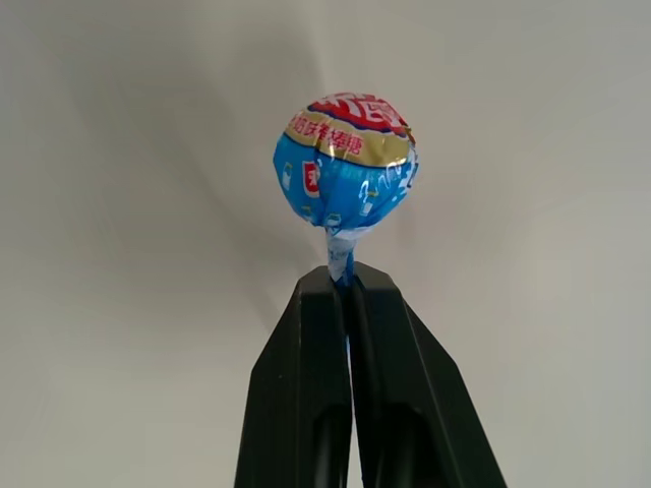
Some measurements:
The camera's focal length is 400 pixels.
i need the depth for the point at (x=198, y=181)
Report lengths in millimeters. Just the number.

104

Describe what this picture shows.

A black two-fingered gripper holds a wrapped lollipop by its stick against a plain, pale background.

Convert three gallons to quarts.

12 quarts

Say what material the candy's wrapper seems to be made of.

It seems to be made of thin, shiny plastic film.

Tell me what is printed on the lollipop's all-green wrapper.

The wrapper isn't green; it's blue, gold and red, with Asian-style characters printed on it.

